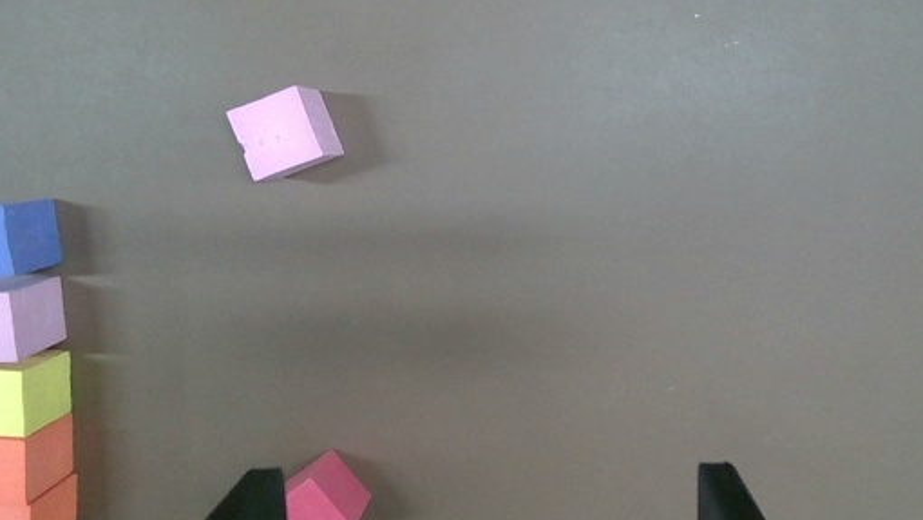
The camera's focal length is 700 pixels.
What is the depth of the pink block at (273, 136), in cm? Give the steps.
Actual size ≈ 7.2 cm
Opposite edges: (243, 148), (328, 116)
Apparent size = √((328 − 243)² + (148 − 116)²) = 91 px
Distance from the camera = focal length × actual size ÷ apparent size = 700 × 7.2 ÷ 91 = 55.4 cm
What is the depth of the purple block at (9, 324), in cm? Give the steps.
Actual size ≈ 7.0 cm
Opposite edges: (6, 279), (13, 361)
Apparent size = √((13 − 6)² + (361 − 279)²) = 82 px
Distance from the camera = focal length × actual size ÷ apparent size = 700 × 7.0 ÷ 82 = 59.8 cm
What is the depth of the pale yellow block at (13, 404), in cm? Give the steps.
Actual size ≈ 6.2 cm
Opposite edges: (12, 364), (15, 435)
Apparent size = √((15 − 12)² + (435 − 364)²) = 71 px
Distance from the camera = focal length × actual size ÷ apparent size = 700 × 6.2 ÷ 71 = 61.1 cm
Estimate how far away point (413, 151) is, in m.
0.614
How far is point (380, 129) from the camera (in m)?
0.613
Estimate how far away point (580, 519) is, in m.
0.650
